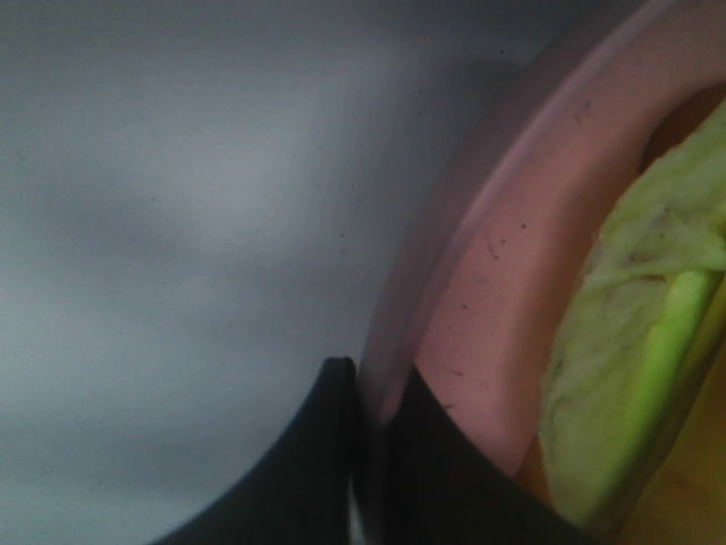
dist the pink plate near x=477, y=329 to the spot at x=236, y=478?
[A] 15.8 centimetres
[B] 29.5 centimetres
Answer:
[A] 15.8 centimetres
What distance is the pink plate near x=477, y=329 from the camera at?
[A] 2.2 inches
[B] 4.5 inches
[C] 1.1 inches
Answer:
[B] 4.5 inches
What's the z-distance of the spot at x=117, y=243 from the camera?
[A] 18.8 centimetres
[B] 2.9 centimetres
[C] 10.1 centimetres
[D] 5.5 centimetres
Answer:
[A] 18.8 centimetres
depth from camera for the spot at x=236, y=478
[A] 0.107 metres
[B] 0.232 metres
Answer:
[B] 0.232 metres
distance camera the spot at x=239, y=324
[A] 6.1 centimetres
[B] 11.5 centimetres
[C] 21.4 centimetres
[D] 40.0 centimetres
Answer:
[C] 21.4 centimetres
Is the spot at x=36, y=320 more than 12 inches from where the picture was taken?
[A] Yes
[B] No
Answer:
[B] No
